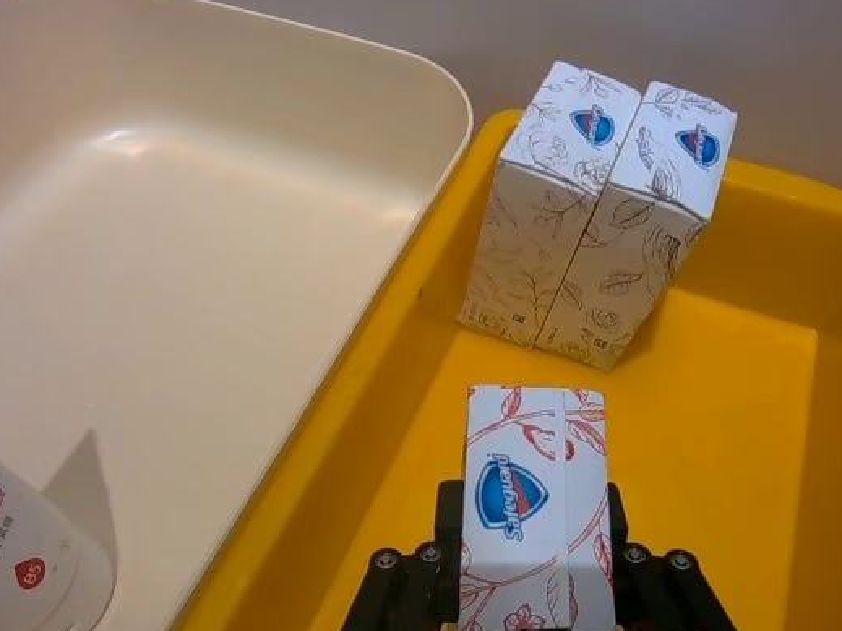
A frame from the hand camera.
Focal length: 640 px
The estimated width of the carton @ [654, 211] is 0.034 m.
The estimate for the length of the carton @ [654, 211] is 0.111 m.
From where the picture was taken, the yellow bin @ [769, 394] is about 0.281 m away.
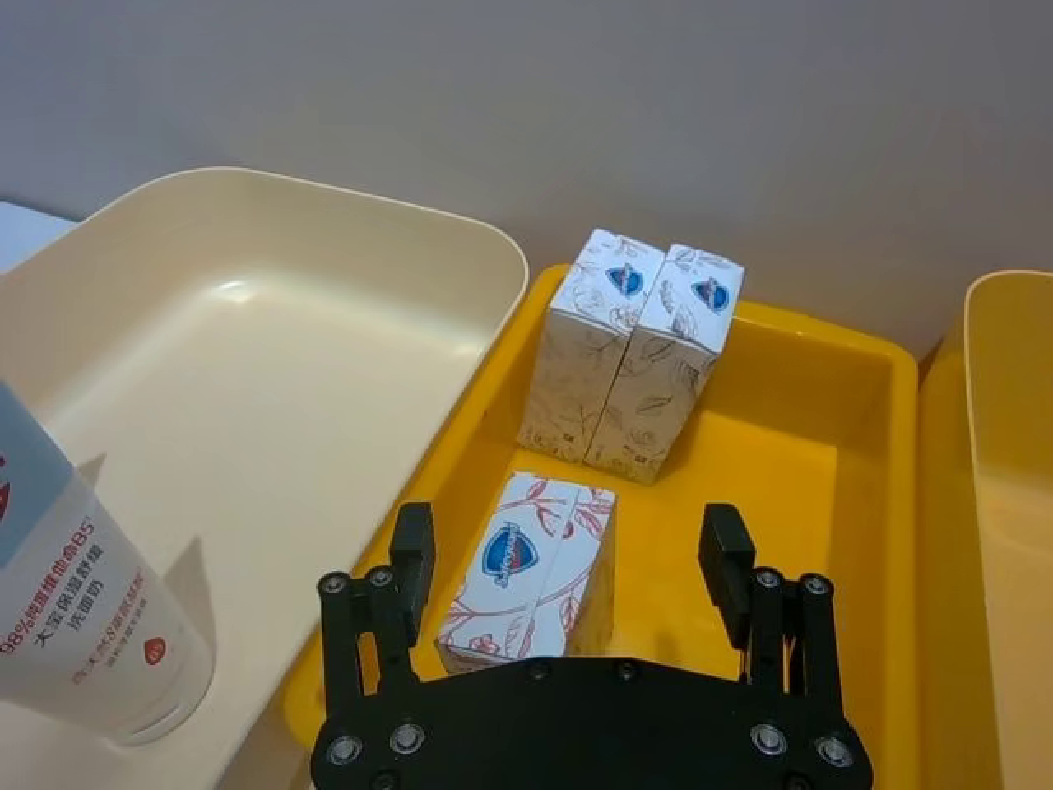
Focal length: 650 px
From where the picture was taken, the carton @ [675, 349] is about 0.254 m away.
